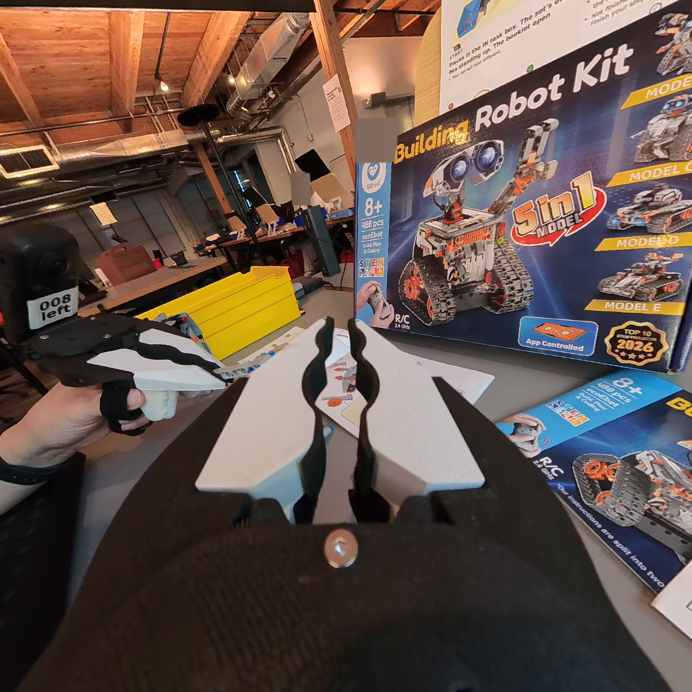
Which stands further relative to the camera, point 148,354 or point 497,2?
point 497,2

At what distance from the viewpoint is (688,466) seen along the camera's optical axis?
163 millimetres

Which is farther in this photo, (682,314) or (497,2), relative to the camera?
(497,2)

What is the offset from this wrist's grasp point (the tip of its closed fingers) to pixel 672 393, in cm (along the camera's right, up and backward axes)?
(22.7, -4.6, -4.7)

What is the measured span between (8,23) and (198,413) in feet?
18.520

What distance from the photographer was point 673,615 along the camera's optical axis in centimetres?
11.9

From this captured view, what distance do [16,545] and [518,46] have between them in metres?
0.655

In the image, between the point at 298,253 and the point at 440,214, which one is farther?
the point at 298,253

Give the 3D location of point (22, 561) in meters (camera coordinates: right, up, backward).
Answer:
(-0.256, -0.171, -0.230)

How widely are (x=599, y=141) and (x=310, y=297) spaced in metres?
0.561

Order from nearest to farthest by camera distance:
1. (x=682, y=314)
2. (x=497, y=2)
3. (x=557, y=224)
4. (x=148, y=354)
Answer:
(x=682, y=314)
(x=557, y=224)
(x=148, y=354)
(x=497, y=2)

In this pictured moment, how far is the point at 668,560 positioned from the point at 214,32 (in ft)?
20.746

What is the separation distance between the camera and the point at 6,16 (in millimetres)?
3035

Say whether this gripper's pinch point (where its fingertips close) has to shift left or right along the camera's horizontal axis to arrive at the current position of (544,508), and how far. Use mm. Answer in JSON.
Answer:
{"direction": "right", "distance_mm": 42}

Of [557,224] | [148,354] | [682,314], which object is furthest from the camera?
[148,354]

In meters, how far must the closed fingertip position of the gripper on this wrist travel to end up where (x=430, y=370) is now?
0.188

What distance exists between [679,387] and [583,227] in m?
0.130

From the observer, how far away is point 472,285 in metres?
0.284

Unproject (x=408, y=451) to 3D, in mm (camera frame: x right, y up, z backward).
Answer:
(15, -26, -71)

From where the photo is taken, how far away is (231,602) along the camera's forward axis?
1.74 inches

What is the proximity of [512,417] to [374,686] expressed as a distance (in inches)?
8.85

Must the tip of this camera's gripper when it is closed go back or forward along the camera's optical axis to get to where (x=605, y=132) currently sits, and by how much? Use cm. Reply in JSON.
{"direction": "forward", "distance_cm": 4.6}

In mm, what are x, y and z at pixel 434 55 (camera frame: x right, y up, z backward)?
(108, 358, -357)

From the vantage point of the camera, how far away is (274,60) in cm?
395.3

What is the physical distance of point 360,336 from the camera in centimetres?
11.9

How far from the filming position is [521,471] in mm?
67

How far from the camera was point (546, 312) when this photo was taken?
24.0cm
